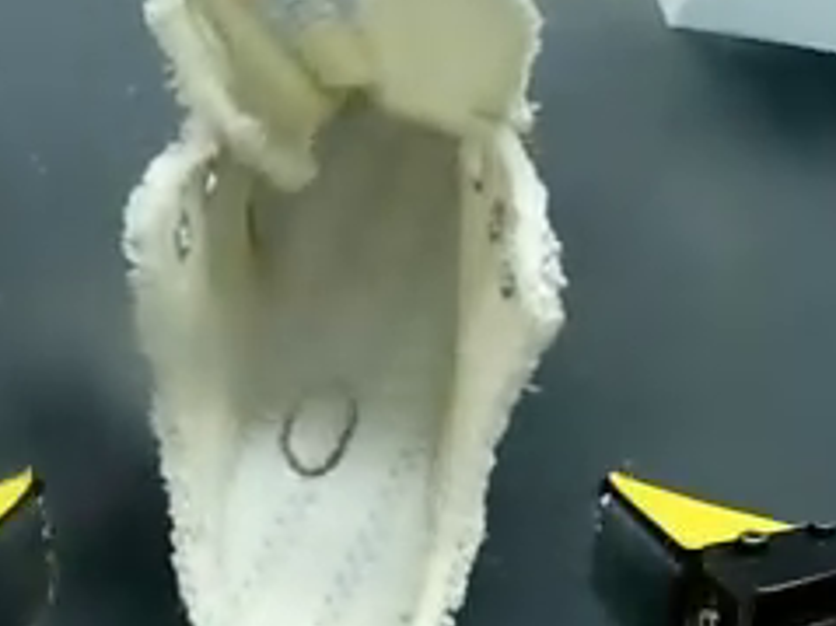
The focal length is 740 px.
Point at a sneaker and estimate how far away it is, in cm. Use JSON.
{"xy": [344, 313], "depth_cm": 24.3}
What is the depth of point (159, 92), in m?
0.284
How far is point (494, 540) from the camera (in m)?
0.223
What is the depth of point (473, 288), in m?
0.192
